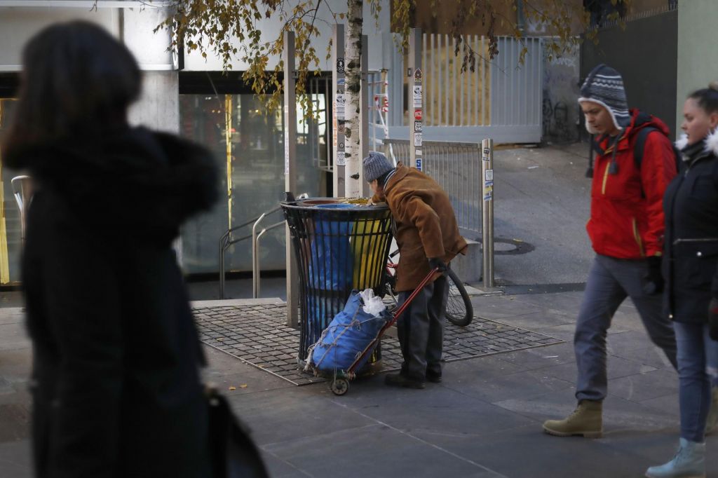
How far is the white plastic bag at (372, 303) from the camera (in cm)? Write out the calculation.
Opposite edges: (371, 289), (371, 315)
Real size ≈ 17.2 cm
Apparent size = 315 − 289 = 26 px
Focal length ≈ 920 px
Depth = focal length × real size / apparent size = 920 × 17.2 / 26 = 608.6 cm
